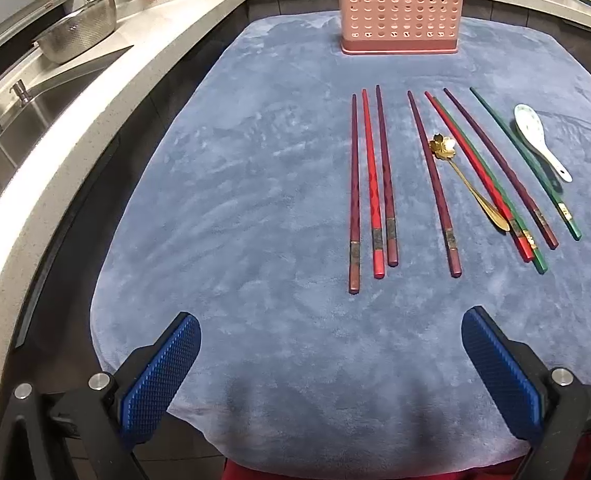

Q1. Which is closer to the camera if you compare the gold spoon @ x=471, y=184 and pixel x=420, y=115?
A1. gold spoon @ x=471, y=184

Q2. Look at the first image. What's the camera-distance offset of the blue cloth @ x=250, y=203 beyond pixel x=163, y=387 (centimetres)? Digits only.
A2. 19.8

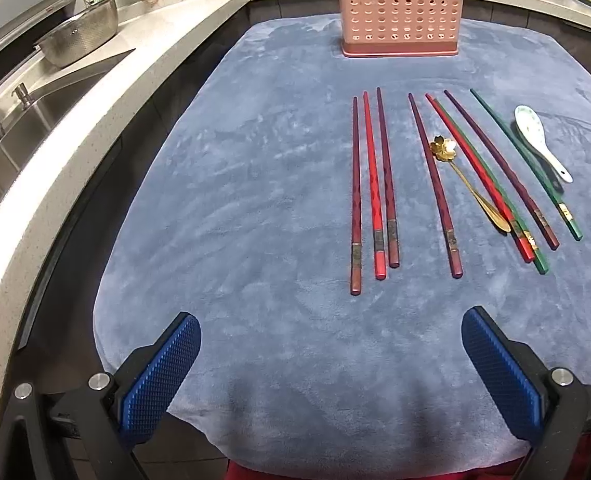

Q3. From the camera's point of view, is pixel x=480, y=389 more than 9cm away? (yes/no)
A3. Yes.

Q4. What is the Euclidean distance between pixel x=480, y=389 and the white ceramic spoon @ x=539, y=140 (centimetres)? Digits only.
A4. 26.7

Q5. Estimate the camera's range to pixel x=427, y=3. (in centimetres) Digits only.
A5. 32.8

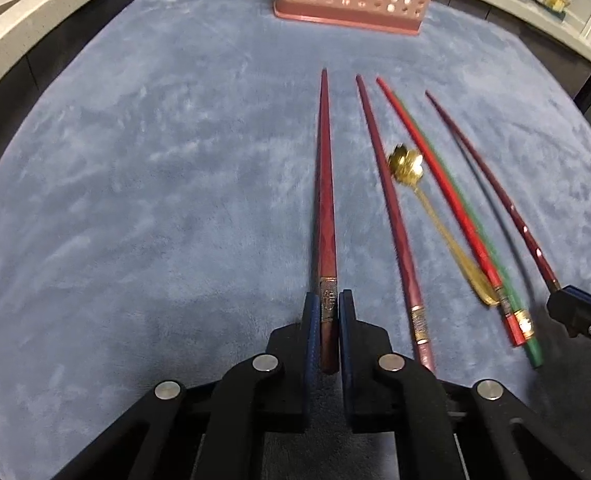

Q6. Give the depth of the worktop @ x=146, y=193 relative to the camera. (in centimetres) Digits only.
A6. 17.5

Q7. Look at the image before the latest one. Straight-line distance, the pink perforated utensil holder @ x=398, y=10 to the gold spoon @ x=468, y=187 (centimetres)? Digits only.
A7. 28.6

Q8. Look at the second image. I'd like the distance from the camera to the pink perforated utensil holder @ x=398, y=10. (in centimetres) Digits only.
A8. 34.3

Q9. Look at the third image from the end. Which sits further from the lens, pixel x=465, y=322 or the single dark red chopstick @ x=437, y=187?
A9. single dark red chopstick @ x=437, y=187

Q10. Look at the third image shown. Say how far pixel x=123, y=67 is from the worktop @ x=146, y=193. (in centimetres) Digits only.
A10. 15.7

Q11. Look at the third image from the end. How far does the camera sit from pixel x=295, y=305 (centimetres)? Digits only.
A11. 22.6

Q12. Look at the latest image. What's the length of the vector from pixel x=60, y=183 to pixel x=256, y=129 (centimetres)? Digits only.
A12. 14.4

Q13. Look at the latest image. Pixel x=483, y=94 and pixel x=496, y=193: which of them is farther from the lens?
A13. pixel x=483, y=94

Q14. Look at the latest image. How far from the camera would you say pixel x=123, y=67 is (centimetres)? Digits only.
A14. 23.2

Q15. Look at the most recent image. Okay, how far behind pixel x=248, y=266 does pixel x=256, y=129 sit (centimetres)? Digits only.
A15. 4.5

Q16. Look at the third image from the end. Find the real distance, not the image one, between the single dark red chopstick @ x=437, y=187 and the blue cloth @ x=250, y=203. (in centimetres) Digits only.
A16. 16.6

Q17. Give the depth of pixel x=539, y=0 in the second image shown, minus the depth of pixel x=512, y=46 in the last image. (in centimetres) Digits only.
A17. 9.0

